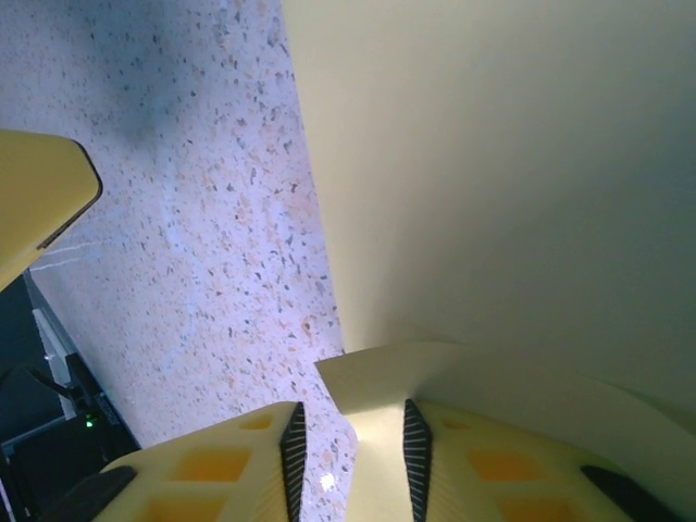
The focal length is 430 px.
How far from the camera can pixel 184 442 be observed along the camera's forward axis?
71mm

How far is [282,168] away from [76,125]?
0.17 meters

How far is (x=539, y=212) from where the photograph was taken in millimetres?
62

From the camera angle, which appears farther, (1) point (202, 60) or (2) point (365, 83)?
(1) point (202, 60)

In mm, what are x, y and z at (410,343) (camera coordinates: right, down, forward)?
(12, 16, 87)

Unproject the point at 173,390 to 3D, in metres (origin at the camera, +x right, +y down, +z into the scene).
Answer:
(-0.091, 0.065, 0.220)

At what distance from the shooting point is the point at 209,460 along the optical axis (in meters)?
0.07

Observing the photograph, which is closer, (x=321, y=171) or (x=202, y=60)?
(x=321, y=171)

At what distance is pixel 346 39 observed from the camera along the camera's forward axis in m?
0.08

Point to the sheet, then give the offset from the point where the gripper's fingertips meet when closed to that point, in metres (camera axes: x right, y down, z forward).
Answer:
(500, 185), offset (0.022, -0.047, -0.028)

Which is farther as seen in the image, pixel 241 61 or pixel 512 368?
pixel 241 61

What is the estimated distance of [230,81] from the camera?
10.9 centimetres

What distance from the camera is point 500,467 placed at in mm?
66

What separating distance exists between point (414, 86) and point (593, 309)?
4.5 centimetres

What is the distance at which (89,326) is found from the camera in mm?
334

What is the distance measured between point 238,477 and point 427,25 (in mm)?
77

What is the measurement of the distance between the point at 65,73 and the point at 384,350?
21.3cm

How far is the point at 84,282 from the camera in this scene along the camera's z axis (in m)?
0.30
